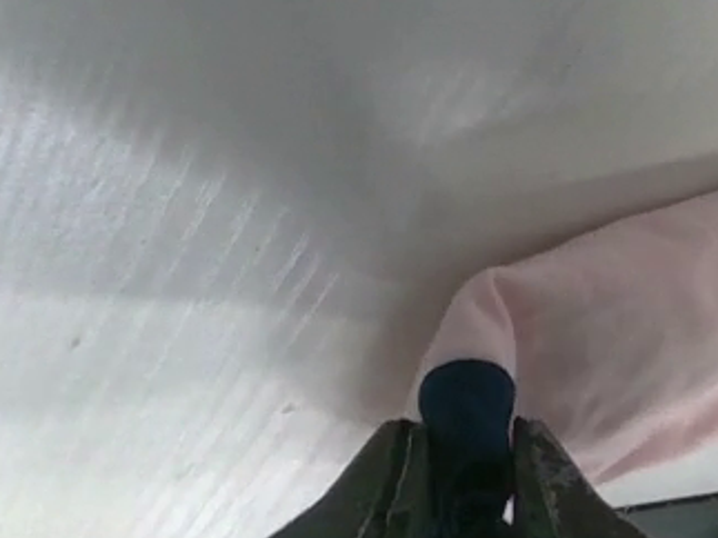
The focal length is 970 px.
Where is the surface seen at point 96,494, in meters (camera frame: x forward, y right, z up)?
(0.172, -0.045, -0.040)

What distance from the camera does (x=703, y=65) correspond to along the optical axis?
135 mm

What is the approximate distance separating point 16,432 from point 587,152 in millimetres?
96

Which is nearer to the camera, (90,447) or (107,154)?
(107,154)

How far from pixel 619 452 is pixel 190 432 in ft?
0.27

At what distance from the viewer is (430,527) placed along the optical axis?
0.13 m

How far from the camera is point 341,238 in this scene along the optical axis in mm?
139

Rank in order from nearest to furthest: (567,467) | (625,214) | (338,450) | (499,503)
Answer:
1. (567,467)
2. (499,503)
3. (625,214)
4. (338,450)

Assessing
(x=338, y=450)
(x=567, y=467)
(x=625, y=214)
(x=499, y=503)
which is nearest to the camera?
(x=567, y=467)

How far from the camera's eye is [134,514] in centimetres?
18.3

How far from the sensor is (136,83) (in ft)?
0.35

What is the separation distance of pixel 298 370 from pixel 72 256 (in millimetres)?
50

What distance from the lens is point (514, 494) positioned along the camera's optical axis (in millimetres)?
126

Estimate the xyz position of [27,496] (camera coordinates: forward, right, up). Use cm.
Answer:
(16.5, -5.5, -3.8)

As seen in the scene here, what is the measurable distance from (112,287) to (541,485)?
0.205ft

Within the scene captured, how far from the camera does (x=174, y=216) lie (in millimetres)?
124

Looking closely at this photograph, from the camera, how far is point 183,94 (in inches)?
4.31

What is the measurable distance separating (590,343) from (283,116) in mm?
72

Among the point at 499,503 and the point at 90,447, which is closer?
the point at 499,503

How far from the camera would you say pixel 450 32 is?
11.5 cm

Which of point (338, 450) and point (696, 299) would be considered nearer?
point (696, 299)

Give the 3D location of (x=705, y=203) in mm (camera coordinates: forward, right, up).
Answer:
(161, 61, 11)
